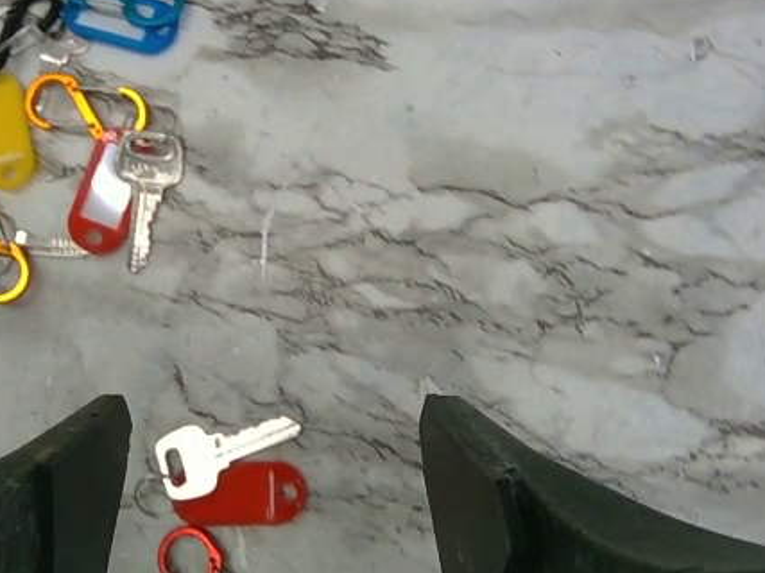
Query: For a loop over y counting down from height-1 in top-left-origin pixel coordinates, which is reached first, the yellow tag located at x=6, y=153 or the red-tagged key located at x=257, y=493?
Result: the red-tagged key
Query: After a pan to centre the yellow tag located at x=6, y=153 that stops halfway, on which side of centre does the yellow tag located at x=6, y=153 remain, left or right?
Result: left
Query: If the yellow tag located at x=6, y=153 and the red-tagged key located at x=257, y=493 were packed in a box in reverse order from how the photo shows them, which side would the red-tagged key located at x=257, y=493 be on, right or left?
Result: left
